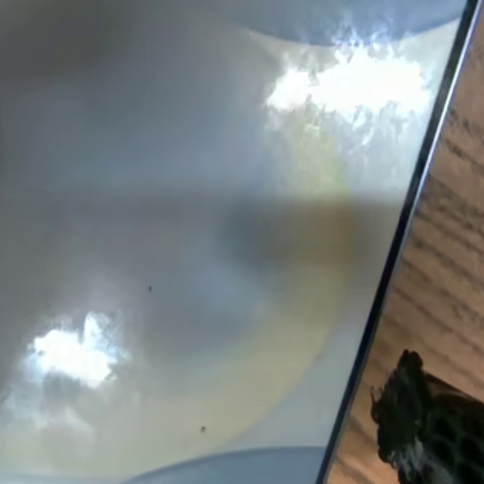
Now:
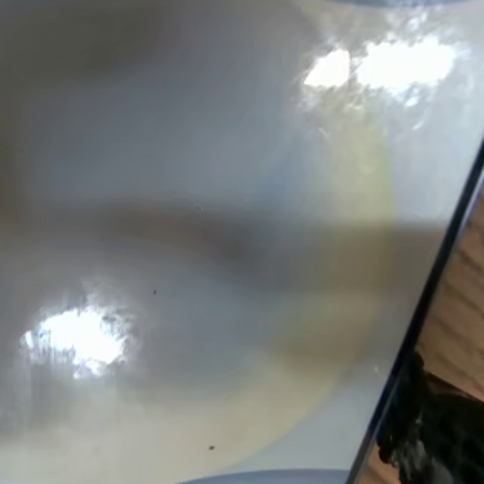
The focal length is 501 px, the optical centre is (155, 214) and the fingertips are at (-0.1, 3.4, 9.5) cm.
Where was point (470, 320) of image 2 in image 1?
[407, 311]
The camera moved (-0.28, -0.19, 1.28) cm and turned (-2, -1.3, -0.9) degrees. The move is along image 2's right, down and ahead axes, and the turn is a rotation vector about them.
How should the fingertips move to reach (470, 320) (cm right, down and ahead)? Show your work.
Match in image 1: (407, 311)
Lens distortion: small
Corrected for the turn = (407, 311) rotated by (2, 1.3, 0.9) degrees = (418, 298)
Shift in x = 418 - 470 = -52 px
Pixels from centre = 418 - 155 = 263 px
Depth = (focal length · move right - pixels from centre · move ahead) / shift = (501 · (-0.28) - 263 · 1.28) / (-52) = (-140.28 - 336.64) / (-52) = -476.92 / (-52) = 9.2 cm
Right of the camera = (x - centre x) · depth / focal length = (470 - 155) · 9.2 / 501 = 5.8 cm
Down from the camera = (y - centre y) · depth / focal length = (320 - 214) · 9.2 / 501 = 1.9 cm
Offset = (right, down, depth) - fingertips = (5.8, 1.9, 9.2) - (-0.1, 3.4, 9.5) = (5.9, -1.5, -0.3) cm
Between the fingers? no
